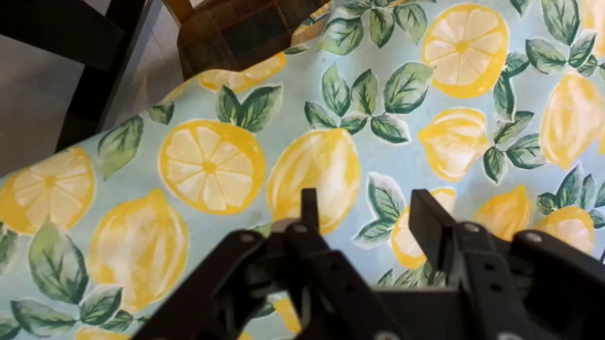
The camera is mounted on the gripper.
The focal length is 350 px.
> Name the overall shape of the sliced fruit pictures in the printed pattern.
Round
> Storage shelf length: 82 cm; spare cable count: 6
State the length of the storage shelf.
82 cm
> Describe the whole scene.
A pale blue cloth printed with yellow lemons, lemon slices and green leaves fills most of the view. A black gripper with two fingers reaches in from the bottom edge. Past the cloth's edge at the top left are dark and brown shapes and a greyish surface.
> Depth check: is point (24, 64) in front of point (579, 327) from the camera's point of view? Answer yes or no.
no
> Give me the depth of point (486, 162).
328 mm
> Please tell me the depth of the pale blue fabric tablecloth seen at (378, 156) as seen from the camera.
309 mm
